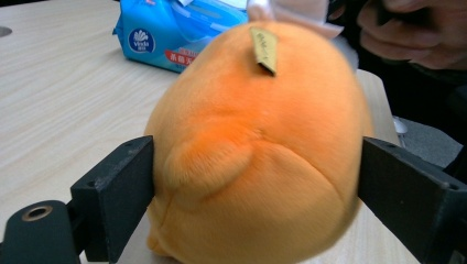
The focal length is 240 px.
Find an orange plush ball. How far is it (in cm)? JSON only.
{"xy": [258, 133], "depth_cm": 7.2}
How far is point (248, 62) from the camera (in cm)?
8.2
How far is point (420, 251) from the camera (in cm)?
6.6
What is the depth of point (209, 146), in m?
0.07
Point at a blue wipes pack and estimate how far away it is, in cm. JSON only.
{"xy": [165, 30], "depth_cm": 26.4}
